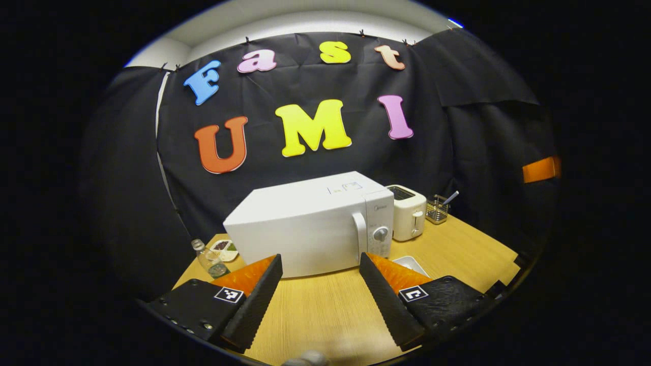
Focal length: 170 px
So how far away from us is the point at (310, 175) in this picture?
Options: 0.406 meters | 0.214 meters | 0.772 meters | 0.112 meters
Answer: 0.772 meters
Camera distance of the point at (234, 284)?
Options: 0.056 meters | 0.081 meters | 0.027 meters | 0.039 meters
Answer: 0.081 meters
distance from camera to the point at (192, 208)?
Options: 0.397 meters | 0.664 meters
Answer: 0.664 meters
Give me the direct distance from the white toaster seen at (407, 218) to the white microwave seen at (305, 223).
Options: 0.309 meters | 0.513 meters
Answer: 0.309 meters
